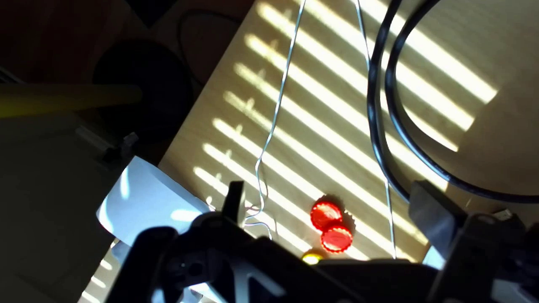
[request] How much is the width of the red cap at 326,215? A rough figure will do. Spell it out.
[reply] three centimetres
